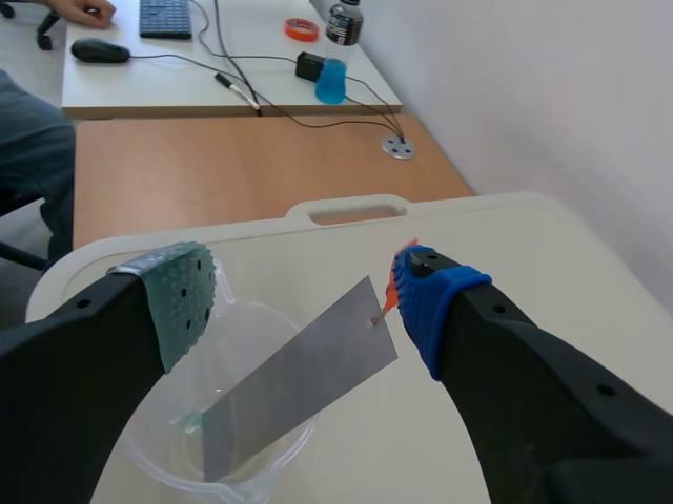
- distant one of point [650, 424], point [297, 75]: point [297, 75]
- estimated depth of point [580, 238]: 45 centimeters
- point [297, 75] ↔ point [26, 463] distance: 97 centimeters
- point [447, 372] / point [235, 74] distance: 92 centimeters
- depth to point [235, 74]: 89 centimeters
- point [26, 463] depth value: 7 centimeters
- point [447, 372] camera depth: 11 centimeters
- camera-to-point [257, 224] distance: 36 centimeters
